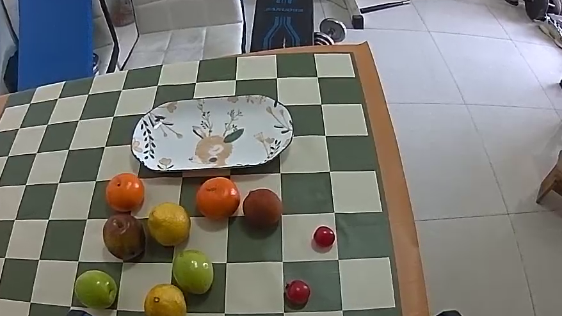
Prompt: Give me the longest visible dimension of the oval white plate.
Response: Judging from the image, the oval white plate is about 10.9 inches long.

Prompt: What's the depth of the oval white plate in this frame?
Response: The distance between the lens and the oval white plate is 26.5 inches.

